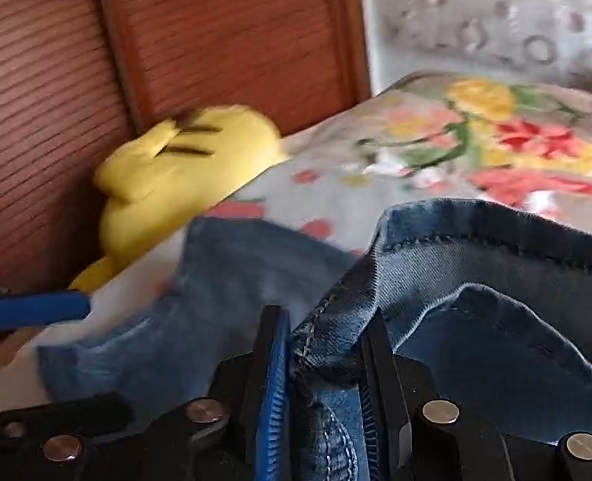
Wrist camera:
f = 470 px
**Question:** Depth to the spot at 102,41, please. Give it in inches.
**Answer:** I'd say 32.8 inches.

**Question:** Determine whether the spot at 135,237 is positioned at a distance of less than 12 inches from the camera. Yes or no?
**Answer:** No

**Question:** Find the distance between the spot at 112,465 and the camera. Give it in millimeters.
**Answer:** 70 millimeters, roughly.

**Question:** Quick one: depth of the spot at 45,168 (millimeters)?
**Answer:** The camera is 828 millimeters from the spot at 45,168.

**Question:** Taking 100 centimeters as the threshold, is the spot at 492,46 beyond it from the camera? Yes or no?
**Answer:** Yes

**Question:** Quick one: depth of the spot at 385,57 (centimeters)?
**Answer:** That's 237.4 centimeters.

